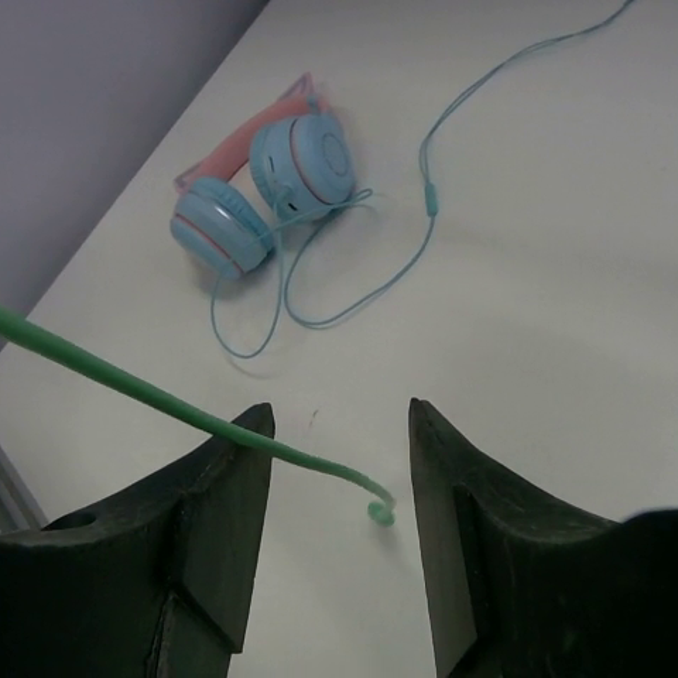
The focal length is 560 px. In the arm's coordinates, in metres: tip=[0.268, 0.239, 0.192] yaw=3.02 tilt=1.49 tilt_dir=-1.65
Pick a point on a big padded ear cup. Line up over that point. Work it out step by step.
Big padded ear cup: at (213, 225)
Where the gripper would land: (511, 556)
Error right in the image ≈ -0.161 m
Error up in the image ≈ 0.236 m
Image right, in the arm's axes = (cos(yaw), sin(yaw)) = (cos(3.02), sin(3.02)) = (-0.993, 0.121)
Image up, in the arm's axes = (-sin(yaw), cos(yaw)) = (-0.121, -0.993)
Move = error right · image right + error up · image up = -0.161 · (-0.993, 0.121) + 0.236 · (-0.121, -0.993) = (0.131, -0.254) m
New position = tip + move = (0.268, 0.239) + (0.131, -0.254) = (0.399, -0.015) m
Length of the move = √(0.131² + (-0.254)²) = 0.286 m
Lined up already (within 0.02 m)? 0.286 ≥ 0.02, so no
